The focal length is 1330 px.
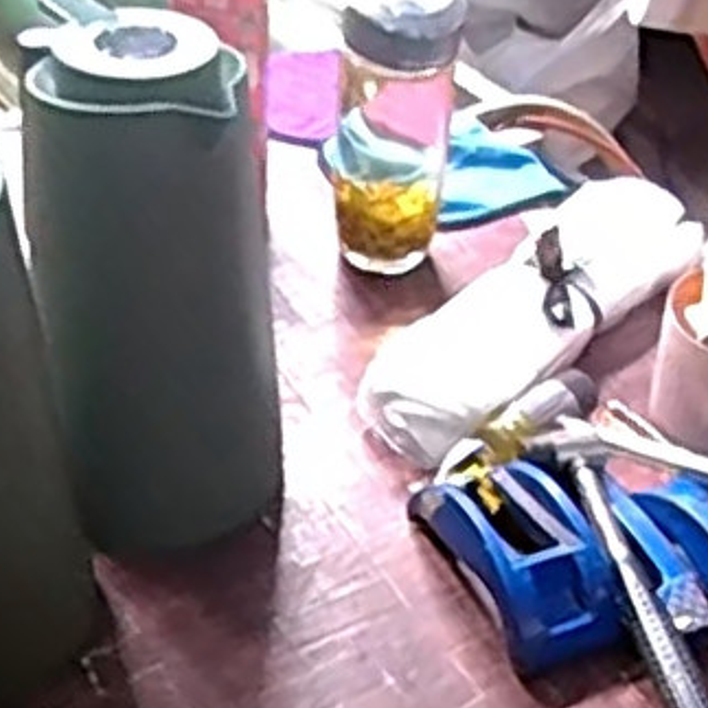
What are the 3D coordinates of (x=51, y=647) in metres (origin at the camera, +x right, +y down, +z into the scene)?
(-0.138, 0.135, 0.613)

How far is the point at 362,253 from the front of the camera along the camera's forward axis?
0.919 metres

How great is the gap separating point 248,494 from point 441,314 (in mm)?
189

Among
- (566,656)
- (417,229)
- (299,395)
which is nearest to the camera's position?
(566,656)

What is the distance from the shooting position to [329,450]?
77.5cm

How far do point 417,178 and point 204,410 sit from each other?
0.960ft

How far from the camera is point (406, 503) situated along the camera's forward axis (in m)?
0.733

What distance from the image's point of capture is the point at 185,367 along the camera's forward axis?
0.686 m

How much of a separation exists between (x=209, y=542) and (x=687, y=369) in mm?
286

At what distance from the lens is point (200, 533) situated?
0.702 meters

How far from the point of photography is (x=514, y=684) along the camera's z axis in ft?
2.089

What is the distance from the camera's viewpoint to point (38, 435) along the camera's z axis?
1.933ft

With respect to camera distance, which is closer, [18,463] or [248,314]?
[18,463]

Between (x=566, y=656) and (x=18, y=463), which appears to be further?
(x=566, y=656)

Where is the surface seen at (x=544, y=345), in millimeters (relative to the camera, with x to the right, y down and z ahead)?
(116, -5, 805)

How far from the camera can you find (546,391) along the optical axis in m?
0.777

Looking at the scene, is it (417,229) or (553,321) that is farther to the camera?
(417,229)

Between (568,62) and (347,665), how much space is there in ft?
6.664

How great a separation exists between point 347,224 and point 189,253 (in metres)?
0.254

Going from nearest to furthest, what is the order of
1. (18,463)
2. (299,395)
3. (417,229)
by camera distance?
(18,463) → (299,395) → (417,229)

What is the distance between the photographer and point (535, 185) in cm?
103.5

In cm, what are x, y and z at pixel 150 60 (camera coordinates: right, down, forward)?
(-8.9, -12.9, 59.3)

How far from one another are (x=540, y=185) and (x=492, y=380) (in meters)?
0.302
